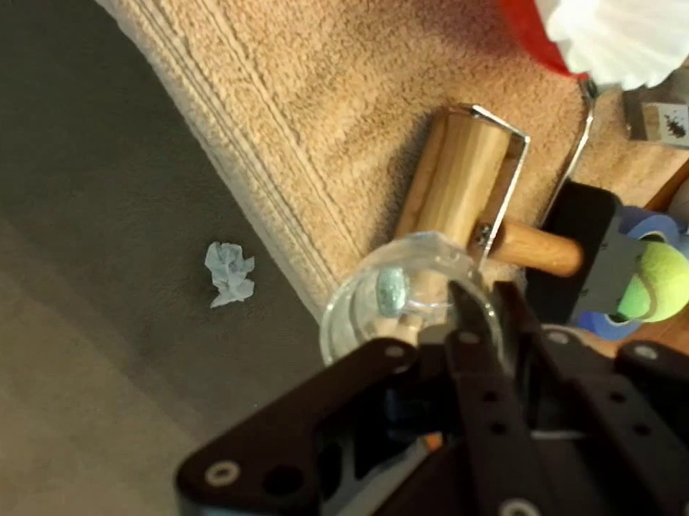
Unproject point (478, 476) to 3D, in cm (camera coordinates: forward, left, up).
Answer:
(7.3, -1.9, -3.1)

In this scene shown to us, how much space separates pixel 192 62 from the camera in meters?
0.228

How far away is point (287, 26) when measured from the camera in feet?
0.776

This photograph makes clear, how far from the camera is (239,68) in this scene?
0.768ft

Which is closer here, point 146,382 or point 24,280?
point 24,280

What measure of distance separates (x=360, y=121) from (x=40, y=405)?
98.5 centimetres

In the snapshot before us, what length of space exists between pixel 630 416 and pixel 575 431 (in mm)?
11

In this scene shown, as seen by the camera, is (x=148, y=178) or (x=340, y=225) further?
(x=148, y=178)

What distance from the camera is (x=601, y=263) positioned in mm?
329

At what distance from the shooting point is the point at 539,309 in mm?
354

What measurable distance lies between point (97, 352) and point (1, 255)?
0.234 metres

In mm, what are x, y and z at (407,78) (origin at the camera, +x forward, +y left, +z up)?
(274, -33, 94)

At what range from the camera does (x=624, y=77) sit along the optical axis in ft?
0.780

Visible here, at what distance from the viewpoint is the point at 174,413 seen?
1126 mm

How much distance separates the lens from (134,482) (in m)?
1.134

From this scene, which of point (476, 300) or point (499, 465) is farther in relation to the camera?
point (476, 300)

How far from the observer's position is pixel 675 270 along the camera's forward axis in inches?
14.66

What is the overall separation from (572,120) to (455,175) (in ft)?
0.418

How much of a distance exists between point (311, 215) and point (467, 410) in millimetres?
190

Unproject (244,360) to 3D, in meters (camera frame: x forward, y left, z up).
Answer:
(1.162, 0.215, -0.224)

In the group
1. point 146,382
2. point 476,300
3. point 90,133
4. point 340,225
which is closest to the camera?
point 476,300

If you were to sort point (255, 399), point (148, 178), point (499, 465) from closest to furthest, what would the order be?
point (499, 465) → point (148, 178) → point (255, 399)

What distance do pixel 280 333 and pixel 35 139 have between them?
0.584 m
